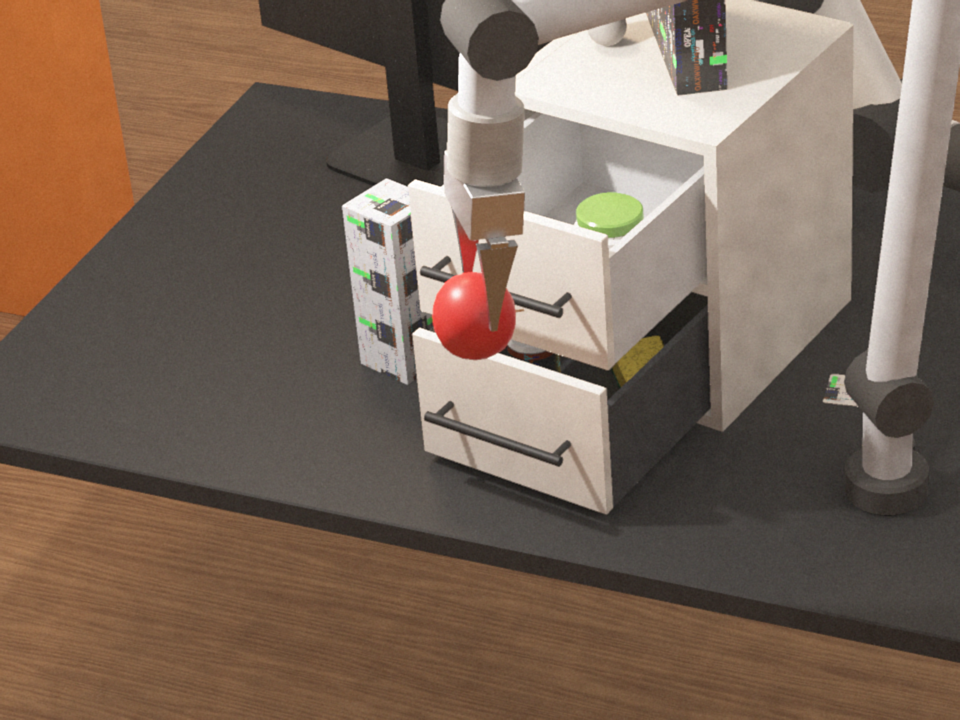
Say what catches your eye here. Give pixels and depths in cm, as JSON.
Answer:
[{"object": "box", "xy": [385, 279], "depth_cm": 279.4}]

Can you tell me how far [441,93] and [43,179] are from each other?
0.994m

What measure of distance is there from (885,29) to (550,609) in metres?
1.813

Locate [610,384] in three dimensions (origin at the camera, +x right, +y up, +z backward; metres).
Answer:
(0.142, -0.027, -2.802)

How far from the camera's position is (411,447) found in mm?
2761

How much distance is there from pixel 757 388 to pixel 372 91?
2253mm

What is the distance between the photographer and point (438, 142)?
3.226 meters

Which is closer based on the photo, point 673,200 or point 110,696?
point 673,200

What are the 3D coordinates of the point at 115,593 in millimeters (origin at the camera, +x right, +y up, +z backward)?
(-524, -335, -3711)

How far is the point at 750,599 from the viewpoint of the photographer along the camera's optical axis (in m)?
2.516

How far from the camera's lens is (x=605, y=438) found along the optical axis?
2.567 meters

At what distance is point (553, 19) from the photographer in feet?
7.170

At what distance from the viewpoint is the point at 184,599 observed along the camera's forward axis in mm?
3689

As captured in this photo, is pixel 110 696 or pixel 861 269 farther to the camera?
pixel 110 696

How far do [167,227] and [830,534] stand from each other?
1003mm

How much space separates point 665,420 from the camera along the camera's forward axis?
2.674 metres

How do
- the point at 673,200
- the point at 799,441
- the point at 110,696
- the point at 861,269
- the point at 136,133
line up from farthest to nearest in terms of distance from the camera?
the point at 136,133, the point at 110,696, the point at 861,269, the point at 799,441, the point at 673,200

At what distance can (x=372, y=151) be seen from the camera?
3279mm
